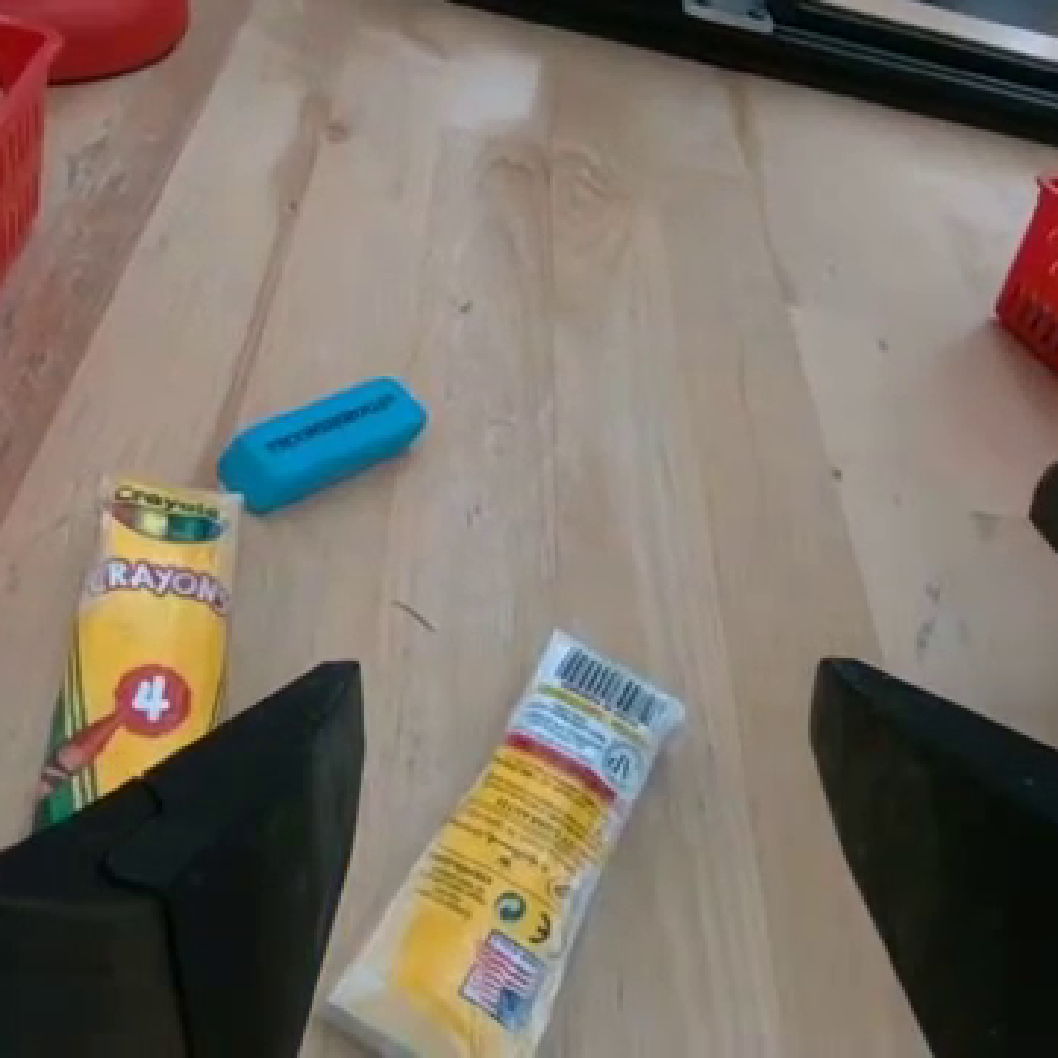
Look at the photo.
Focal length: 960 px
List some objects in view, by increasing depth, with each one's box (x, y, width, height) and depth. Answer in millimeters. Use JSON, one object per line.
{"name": "yellow crayon pack", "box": [329, 632, 356, 426], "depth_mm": 174}
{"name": "yellow crayon pack", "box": [35, 479, 206, 347], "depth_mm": 192}
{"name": "blue eraser", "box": [217, 379, 209, 135], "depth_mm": 249}

